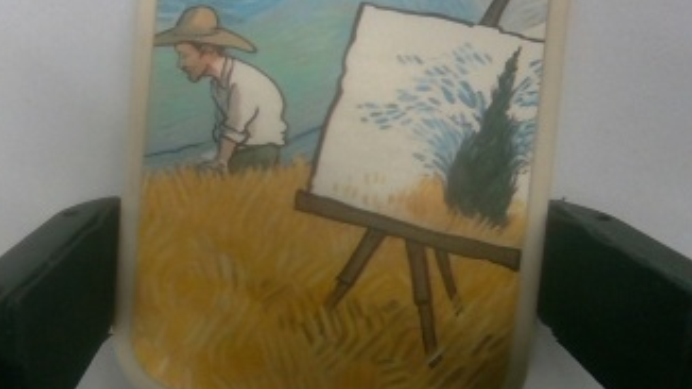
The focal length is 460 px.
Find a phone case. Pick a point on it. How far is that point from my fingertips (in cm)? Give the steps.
Where the fingertips would meet: pixel (320, 211), depth ≈ 11.2 cm
Phone case: pixel (349, 62), depth ≈ 7.6 cm
Ahead = object depth - fingertip depth = 7.6 - 11.2 = -3.6 cm
Right of the fingertips ≈ 0.2 cm
Down from the fingertips ≈ -2.7 cm
Total distance = √(ahead² + right² + down²) = √((-3.6)² + 0.2² + (-2.7)²) = 4.5 cm
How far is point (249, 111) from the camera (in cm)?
7.6
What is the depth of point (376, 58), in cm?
7.9
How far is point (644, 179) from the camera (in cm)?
10.2
